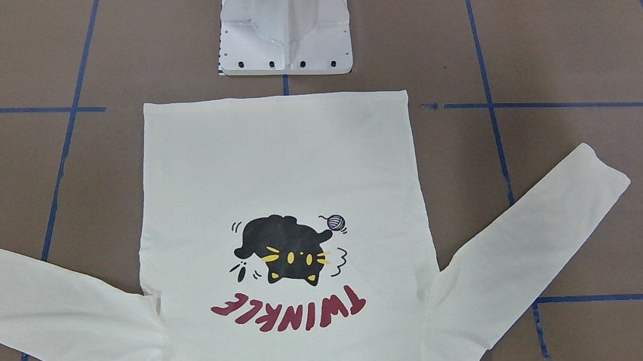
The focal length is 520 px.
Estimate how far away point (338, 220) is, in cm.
90.2
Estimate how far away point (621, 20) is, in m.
1.138
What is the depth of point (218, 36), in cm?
106.6
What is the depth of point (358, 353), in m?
0.805
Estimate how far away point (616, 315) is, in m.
0.851
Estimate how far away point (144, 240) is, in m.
0.861
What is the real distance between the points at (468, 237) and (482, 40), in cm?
46.5
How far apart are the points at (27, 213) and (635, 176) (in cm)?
108.6
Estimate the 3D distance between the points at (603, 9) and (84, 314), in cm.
121.9
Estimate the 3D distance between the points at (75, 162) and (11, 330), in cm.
30.7
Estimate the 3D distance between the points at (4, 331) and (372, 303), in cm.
56.7
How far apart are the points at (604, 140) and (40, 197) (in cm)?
104.3
